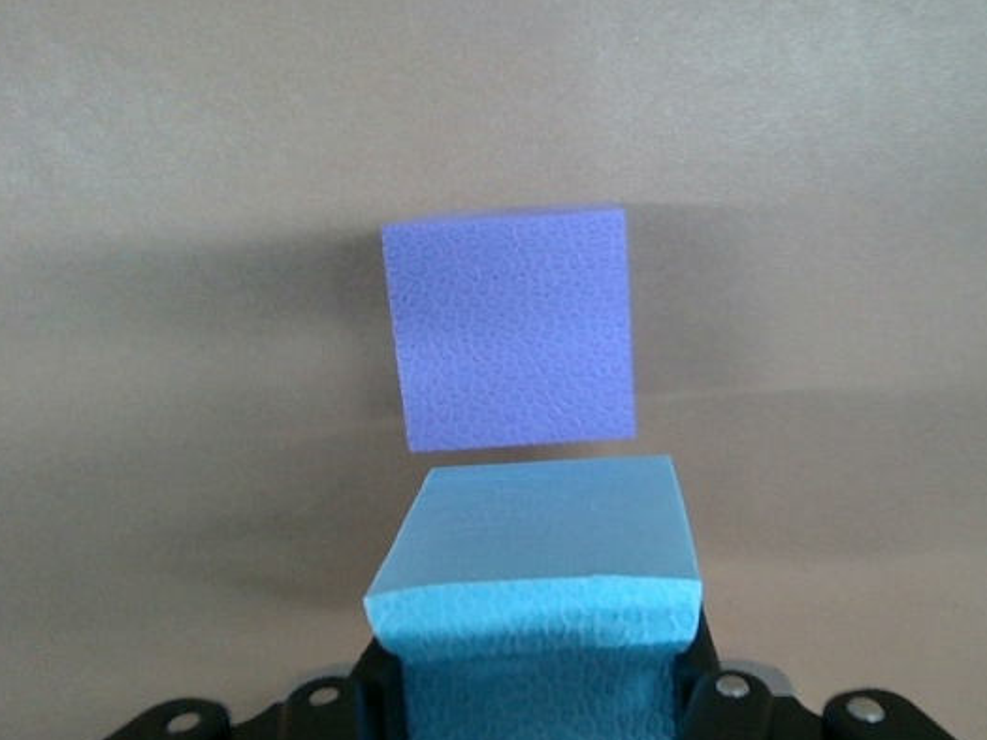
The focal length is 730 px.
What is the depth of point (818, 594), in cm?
26.8
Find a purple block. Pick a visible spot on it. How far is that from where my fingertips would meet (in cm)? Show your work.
Where the fingertips would meet: at (550, 627), depth ~ 16.4 cm
Purple block: at (515, 328), depth ~ 18.0 cm
Forward = object depth - fingertip depth = 18.0 - 16.4 = 1.6 cm
Right of the fingertips ~ -1.0 cm
Down from the fingertips ~ -6.8 cm
Distance = sqrt(forward**2 + right**2 + down**2) = sqrt(1.6**2 + (-1.0)**2 + (-6.8)**2) = 7.1 cm
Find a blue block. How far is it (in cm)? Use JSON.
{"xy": [535, 643], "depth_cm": 12.9}
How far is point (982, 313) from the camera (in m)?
0.241
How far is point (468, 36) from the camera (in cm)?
21.5
